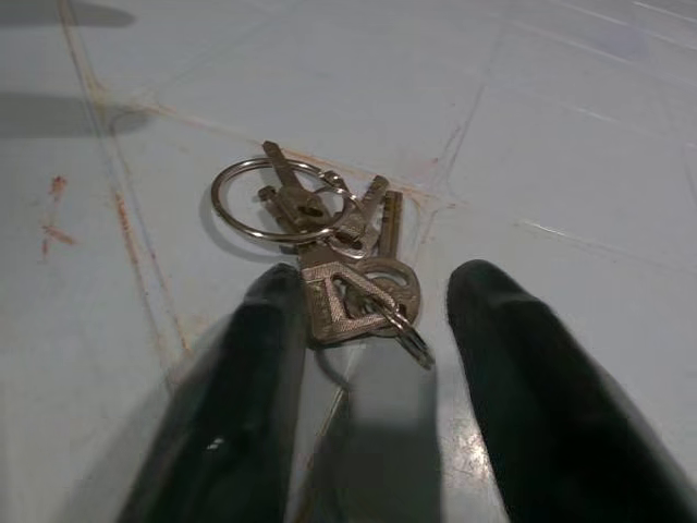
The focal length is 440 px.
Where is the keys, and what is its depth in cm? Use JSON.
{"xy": [326, 255], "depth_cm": 12.4}
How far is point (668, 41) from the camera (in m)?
0.34
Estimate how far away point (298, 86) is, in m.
0.18
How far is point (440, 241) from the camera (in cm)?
13.8
